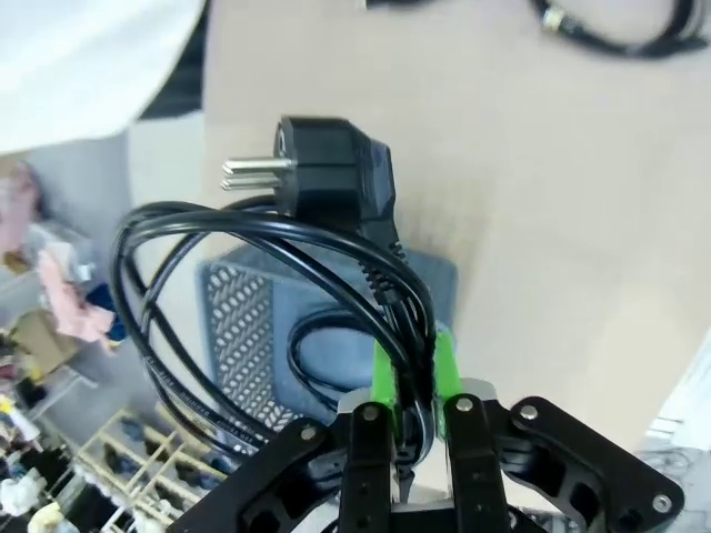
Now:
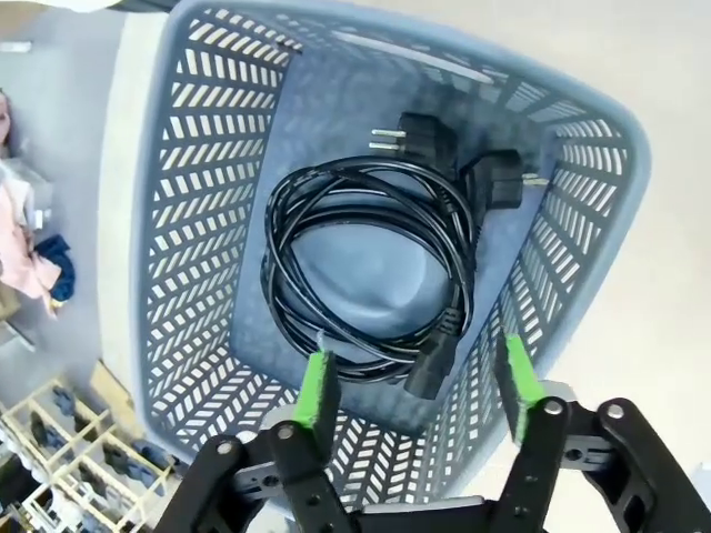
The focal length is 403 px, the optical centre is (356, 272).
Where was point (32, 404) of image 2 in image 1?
[104, 437]
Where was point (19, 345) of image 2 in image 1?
[82, 384]
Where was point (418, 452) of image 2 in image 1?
hidden
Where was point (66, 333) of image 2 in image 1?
[126, 368]
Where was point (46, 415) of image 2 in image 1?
[117, 445]
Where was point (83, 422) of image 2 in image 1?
[154, 445]
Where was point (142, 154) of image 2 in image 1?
[205, 333]
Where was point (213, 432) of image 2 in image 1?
hidden
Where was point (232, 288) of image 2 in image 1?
[270, 366]
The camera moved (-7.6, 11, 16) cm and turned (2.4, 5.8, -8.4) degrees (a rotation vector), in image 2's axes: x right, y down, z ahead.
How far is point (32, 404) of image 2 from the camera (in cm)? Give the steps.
Same point in image 1: (104, 437)
Lens distortion: too large to triangulate
Estimated depth ≈ 186.3 cm
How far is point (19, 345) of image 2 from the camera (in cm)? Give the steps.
Same point in image 1: (82, 384)
Lens distortion: too large to triangulate
Estimated depth ≈ 231.9 cm
